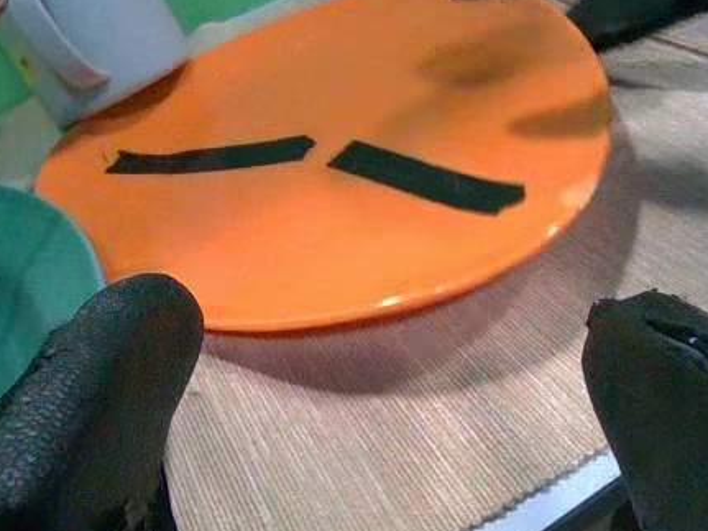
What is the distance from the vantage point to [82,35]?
28.1 centimetres

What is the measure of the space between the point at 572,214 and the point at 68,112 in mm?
227

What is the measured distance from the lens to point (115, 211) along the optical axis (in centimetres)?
25.9

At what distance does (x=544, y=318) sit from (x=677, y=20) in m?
0.12

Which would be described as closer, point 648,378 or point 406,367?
point 648,378

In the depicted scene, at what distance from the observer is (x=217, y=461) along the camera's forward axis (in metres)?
0.18

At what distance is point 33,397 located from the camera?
0.07 metres

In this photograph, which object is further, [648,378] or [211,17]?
[211,17]

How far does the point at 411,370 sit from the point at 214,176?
4.91 inches

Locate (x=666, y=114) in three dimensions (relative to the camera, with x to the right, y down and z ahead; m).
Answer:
(0.119, -0.058, 0.254)

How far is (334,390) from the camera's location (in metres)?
0.19

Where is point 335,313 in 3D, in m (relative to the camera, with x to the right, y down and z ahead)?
(-0.005, 0.013, 0.184)

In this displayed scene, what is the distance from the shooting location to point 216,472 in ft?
0.59

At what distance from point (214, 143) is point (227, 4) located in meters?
0.16

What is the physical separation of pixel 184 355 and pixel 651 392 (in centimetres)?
6.4

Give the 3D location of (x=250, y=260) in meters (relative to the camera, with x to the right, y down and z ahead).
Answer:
(-0.035, -0.001, 0.224)

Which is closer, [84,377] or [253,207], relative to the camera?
[84,377]

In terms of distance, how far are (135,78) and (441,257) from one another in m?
0.18

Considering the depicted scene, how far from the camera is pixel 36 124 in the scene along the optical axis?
0.34m

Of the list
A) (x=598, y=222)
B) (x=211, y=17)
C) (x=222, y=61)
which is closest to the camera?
(x=598, y=222)

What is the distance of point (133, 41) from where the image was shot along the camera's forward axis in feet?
0.96

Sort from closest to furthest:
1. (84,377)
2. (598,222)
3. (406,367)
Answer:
1. (84,377)
2. (406,367)
3. (598,222)

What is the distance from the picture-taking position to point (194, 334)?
4.04 inches
